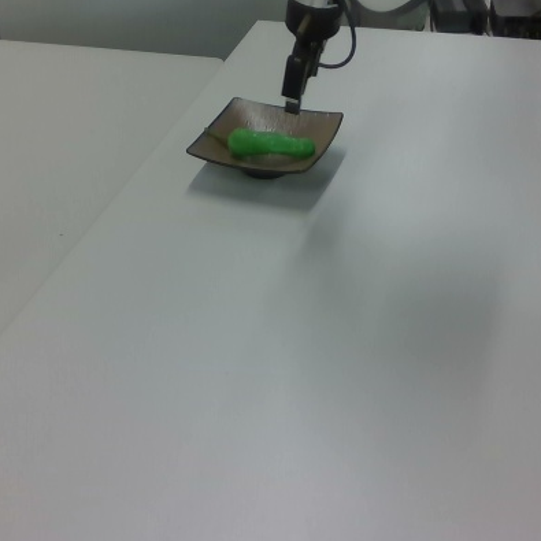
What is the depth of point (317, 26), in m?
1.085
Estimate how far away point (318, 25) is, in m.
1.084
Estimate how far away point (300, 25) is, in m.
1.091
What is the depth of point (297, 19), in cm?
108.9
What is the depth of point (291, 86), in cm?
113.8
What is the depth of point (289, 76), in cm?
111.3
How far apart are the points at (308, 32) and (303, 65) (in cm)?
4.3
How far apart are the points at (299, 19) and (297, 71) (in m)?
0.066
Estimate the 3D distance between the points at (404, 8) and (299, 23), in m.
0.188
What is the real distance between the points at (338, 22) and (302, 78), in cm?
8.7
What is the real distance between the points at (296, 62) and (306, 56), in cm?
2.7
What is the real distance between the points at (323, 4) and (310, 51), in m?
0.077
